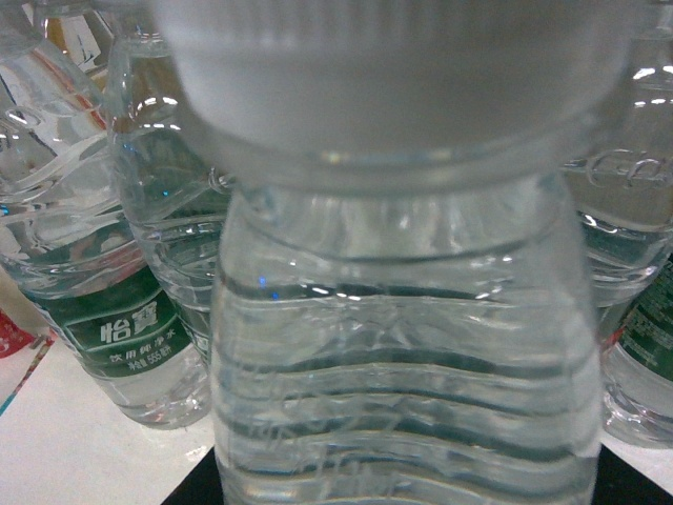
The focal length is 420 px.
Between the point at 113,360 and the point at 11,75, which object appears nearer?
the point at 11,75

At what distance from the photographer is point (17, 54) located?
127 millimetres

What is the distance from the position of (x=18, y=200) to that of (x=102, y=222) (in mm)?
26

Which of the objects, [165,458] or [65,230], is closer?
[65,230]

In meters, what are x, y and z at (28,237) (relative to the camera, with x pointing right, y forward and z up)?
(-0.112, 0.147, 0.008)

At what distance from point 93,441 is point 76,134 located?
0.187 meters

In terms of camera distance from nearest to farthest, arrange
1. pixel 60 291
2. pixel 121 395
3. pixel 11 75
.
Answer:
pixel 11 75 < pixel 60 291 < pixel 121 395

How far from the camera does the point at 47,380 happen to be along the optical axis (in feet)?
0.897

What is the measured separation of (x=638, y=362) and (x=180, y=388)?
21.6 cm

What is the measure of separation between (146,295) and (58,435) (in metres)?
0.141

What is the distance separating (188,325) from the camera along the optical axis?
163 mm

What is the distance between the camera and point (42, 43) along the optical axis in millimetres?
133

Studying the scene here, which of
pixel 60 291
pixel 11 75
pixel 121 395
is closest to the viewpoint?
pixel 11 75

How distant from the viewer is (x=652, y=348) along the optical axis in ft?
0.552

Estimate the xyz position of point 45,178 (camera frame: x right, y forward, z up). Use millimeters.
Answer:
(-99, 138, 28)

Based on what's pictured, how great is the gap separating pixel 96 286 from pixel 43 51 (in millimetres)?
82

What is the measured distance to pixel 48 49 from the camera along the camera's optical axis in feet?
0.437

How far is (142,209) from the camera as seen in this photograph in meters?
0.138

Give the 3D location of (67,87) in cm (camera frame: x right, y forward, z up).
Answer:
(-8.9, 13.4, 5.6)

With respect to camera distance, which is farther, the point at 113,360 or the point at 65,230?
the point at 113,360

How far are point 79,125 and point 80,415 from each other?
19.5 cm

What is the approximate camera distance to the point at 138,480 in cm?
22.1

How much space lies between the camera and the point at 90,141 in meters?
0.139
